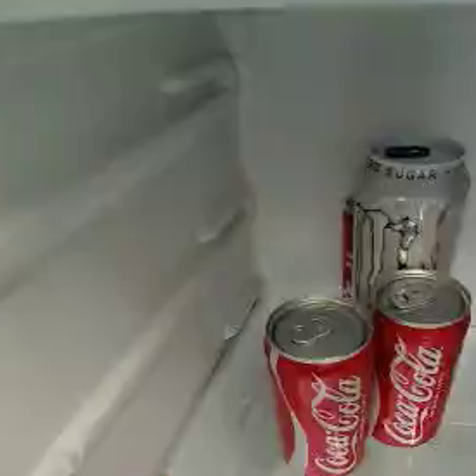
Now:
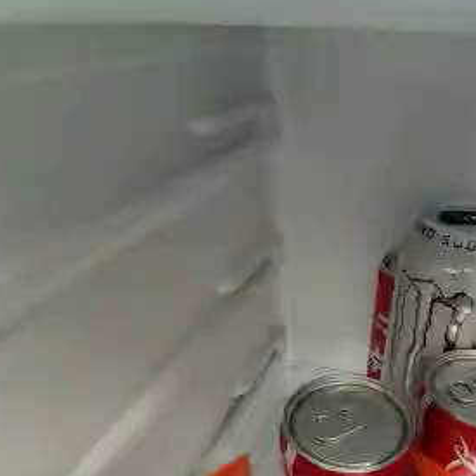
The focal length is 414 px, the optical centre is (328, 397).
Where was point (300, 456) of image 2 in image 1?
[282, 356]
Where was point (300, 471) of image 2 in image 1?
[283, 370]
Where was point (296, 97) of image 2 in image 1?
[254, 52]
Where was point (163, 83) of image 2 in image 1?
[136, 50]
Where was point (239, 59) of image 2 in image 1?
[198, 21]
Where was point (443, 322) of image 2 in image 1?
[394, 247]
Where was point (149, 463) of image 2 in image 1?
[157, 388]
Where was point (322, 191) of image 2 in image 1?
[286, 140]
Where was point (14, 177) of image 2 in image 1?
[32, 137]
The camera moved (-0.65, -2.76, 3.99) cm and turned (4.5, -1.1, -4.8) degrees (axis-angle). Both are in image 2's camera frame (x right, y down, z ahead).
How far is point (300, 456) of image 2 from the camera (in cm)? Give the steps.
Same point in image 1: (282, 356)
Lens distortion: small
Corrected for the turn = (282, 356) rotated by (-4.5, 1.1, 4.8) degrees = (292, 385)
Shift in y = 385 − 456 = -71 px
Pixels from centre = 385 − 397 = -12 px
Depth = (focal length × move down − pixels from centre × move ahead) / shift = (414 × (-2.76) − (-12) × 3.99) / (-71) = (-1142.64 − (-47.88)) / (-71) = -1094.76 / (-71) = 15.4 cm
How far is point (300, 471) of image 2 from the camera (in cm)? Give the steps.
Same point in image 1: (283, 370)
Lens distortion: small
Corrected for the turn = (283, 370) rotated by (-4.5, 1.1, 4.8) degrees = (292, 399)
Shift in y = 399 − 471 = -72 px
Pixels from centre = 399 − 397 = 2 px
Depth = (focal length × move down − pixels from centre × move ahead) / shift = (414 × (-2.76) − 2 × 3.99) / (-72) = (-1142.64 − 7.98) / (-72) = -1150.62 / (-72) = 16.0 cm
